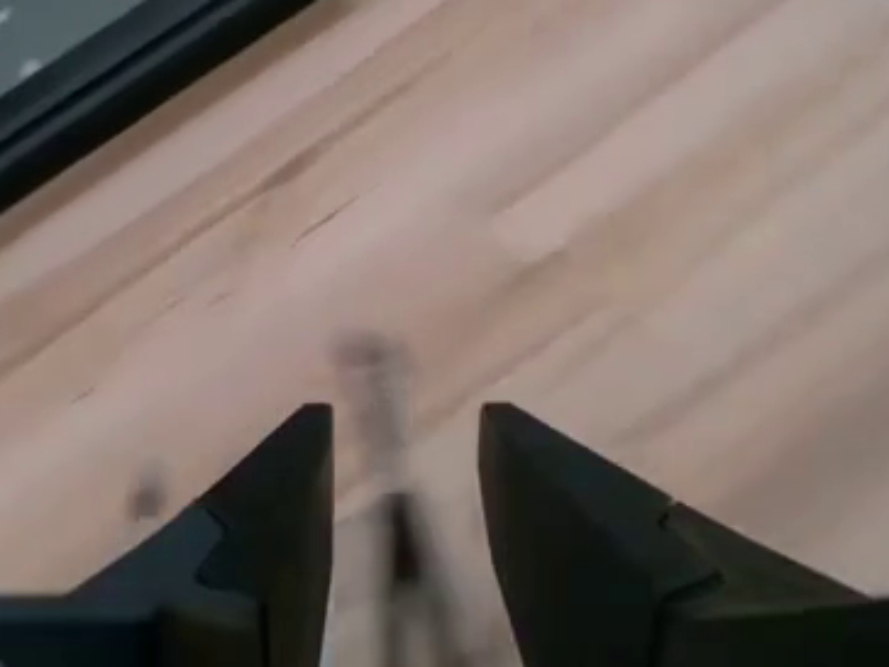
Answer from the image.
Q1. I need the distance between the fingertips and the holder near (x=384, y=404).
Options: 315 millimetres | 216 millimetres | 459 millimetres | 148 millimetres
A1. 148 millimetres

